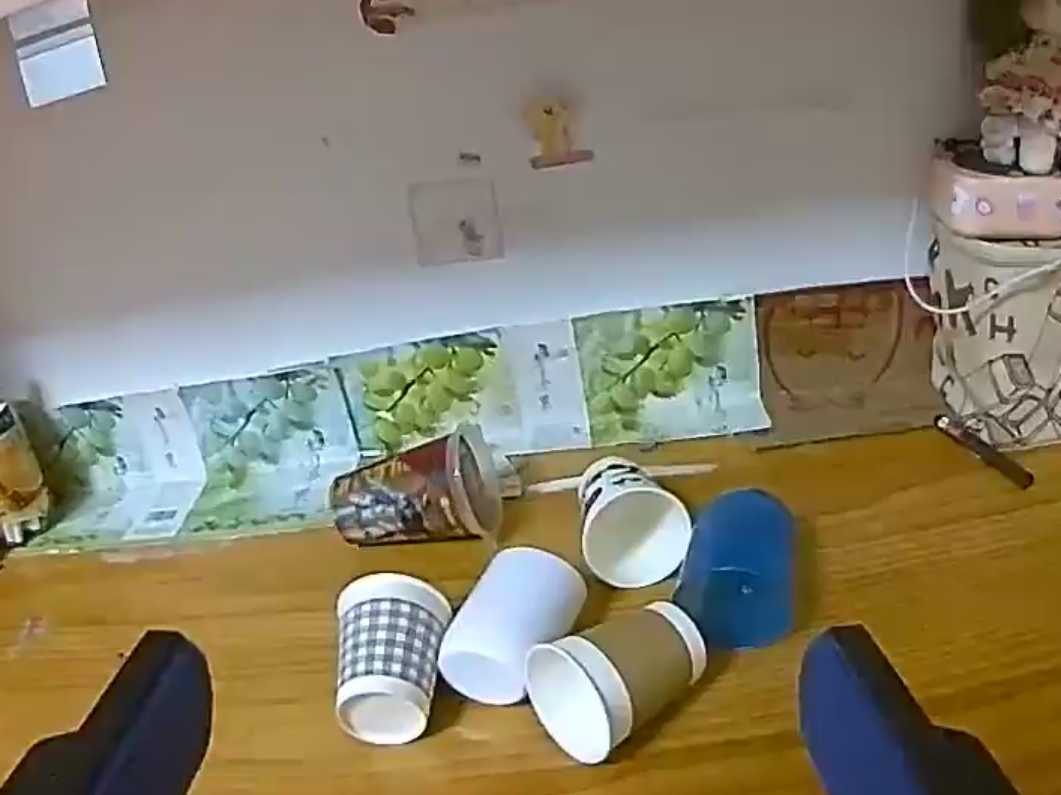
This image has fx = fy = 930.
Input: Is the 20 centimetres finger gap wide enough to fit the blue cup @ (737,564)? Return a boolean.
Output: True
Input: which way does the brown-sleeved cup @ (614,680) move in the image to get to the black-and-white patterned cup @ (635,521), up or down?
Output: Up
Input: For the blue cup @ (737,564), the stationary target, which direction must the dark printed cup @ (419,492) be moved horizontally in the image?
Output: Right
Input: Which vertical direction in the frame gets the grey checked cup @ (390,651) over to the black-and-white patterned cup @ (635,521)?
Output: Up
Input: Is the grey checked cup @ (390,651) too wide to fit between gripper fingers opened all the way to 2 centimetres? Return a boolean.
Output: True
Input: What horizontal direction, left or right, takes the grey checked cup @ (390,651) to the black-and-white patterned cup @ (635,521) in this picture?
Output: Right
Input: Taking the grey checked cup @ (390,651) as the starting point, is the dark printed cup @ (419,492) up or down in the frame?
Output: Up
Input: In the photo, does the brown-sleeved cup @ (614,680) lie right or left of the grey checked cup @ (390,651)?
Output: Right
